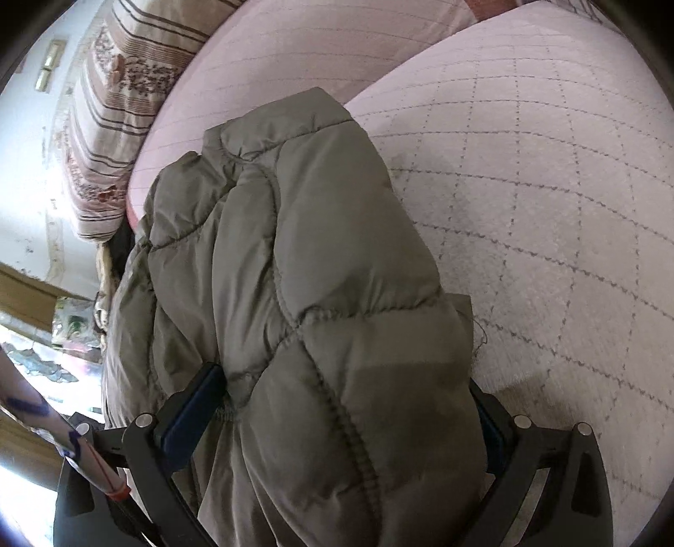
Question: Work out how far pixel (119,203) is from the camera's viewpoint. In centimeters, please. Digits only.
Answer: 43

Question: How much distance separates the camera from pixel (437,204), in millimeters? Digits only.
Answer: 126

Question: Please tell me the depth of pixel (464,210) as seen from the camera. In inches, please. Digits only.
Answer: 4

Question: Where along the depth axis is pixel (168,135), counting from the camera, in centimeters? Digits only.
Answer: 29

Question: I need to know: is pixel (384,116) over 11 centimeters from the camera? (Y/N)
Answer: Y

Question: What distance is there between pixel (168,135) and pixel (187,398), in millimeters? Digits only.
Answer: 400

